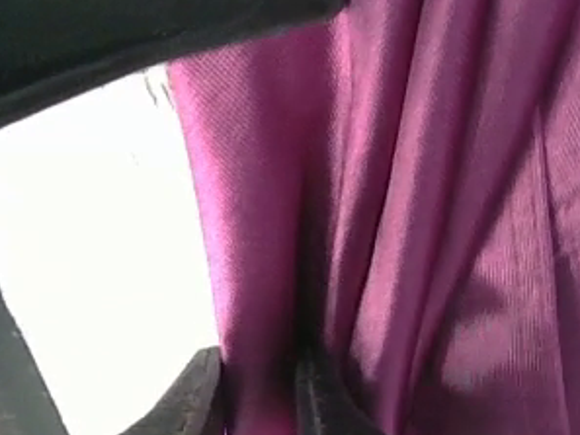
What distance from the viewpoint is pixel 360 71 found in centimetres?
11.4

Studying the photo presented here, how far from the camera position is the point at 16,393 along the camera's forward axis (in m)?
0.37

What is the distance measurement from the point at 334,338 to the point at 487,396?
2.8cm

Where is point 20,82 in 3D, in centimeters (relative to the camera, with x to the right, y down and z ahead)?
(-3.2, -1.6, 9.1)

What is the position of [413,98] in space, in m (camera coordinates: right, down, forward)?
(0.017, -0.017, 0.109)

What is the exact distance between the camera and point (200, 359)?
0.14m

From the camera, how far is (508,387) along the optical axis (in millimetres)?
117

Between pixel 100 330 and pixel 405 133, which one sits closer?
pixel 405 133

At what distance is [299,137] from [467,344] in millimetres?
43

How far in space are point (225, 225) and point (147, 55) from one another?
3.8 centimetres

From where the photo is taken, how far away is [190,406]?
0.355 feet

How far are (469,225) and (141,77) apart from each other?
0.325 feet

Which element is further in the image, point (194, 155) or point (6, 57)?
point (194, 155)

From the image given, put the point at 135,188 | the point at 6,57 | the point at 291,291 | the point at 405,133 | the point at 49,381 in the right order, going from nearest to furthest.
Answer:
the point at 6,57 < the point at 405,133 < the point at 291,291 < the point at 135,188 < the point at 49,381

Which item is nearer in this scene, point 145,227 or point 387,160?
point 387,160

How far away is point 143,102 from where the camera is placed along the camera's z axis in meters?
0.19

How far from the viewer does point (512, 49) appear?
99 mm

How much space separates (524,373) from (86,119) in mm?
144

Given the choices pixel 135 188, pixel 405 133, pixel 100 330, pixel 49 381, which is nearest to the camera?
pixel 405 133

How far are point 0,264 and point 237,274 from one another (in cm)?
22.7

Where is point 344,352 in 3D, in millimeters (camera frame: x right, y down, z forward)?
(10, 24, 134)

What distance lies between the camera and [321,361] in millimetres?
131

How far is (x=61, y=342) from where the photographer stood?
0.955ft
